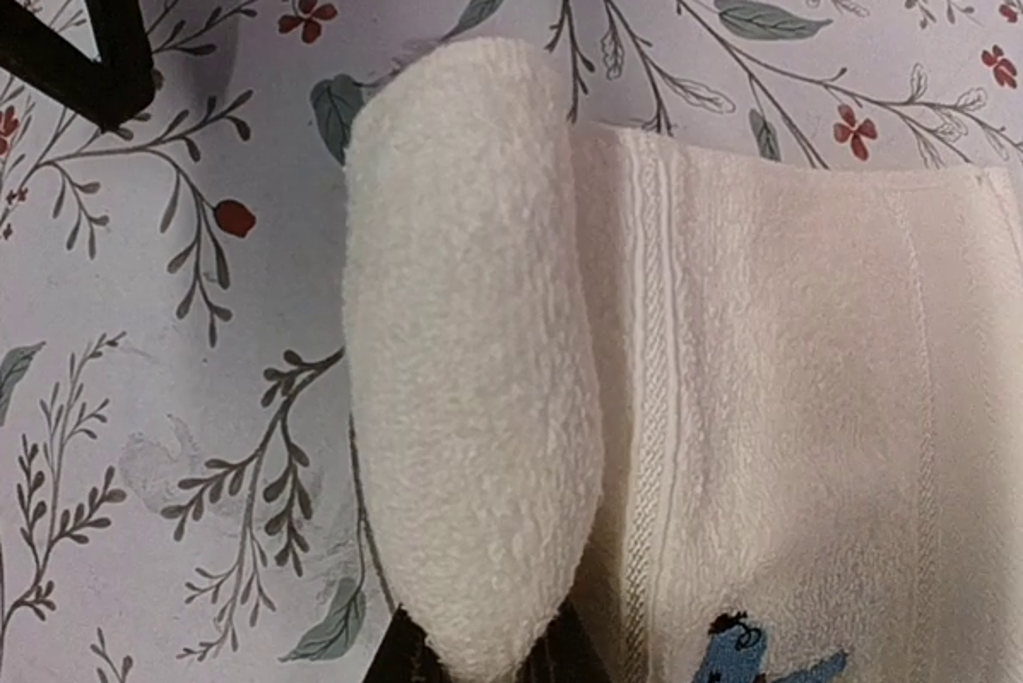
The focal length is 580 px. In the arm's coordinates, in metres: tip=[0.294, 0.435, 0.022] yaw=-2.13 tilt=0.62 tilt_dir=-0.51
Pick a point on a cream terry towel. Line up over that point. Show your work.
Cream terry towel: pixel (808, 536)
Spot straight below the gripper: (486, 595)
Error right in the picture ≈ 0.058 m
Error up in the picture ≈ 0.007 m
Picture right, in the arm's axes = (cos(yaw), sin(yaw)) = (cos(-2.13), sin(-2.13)) = (-0.531, -0.848)
Picture up, in the arm's axes = (-sin(yaw), cos(yaw)) = (0.848, -0.531)
Move = error right × picture right + error up × picture up = 0.058 × (-0.531, -0.848) + 0.007 × (0.848, -0.531) = (-0.025, -0.053) m
New position = tip + move = (0.294, 0.435) + (-0.025, -0.053) = (0.269, 0.382) m
Length of the move = √((-0.025)² + (-0.053)²) = 0.059 m
Lined up to begin with (within 0.02 m)? 0.059 ≥ 0.02, so no
